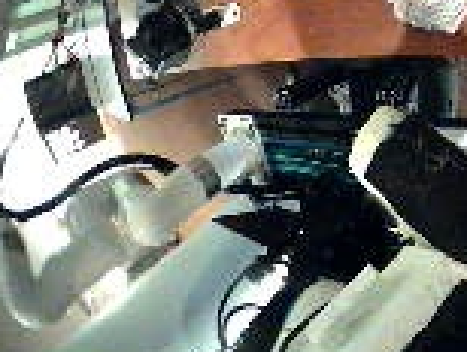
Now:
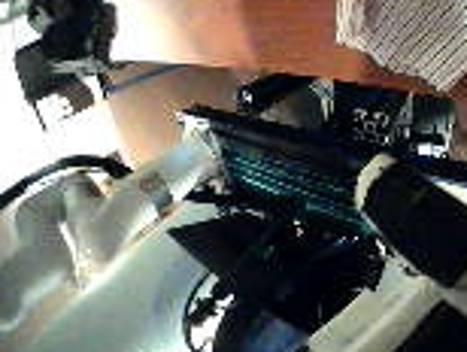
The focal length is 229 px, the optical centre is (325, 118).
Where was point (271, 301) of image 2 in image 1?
[321, 261]
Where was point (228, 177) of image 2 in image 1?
[268, 168]
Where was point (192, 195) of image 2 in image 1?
[234, 188]
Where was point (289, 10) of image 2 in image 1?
[335, 14]
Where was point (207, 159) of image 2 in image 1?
[250, 152]
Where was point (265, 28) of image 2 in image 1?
[316, 27]
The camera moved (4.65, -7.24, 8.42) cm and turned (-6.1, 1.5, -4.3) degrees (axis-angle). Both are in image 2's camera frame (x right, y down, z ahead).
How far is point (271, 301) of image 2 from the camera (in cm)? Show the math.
Same point in image 1: (321, 261)
Lens distortion: too large to triangulate
Depth ~ 26.9 cm
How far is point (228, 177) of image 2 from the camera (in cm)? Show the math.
Same point in image 1: (268, 168)
Lens distortion: too large to triangulate
Depth ~ 46.0 cm
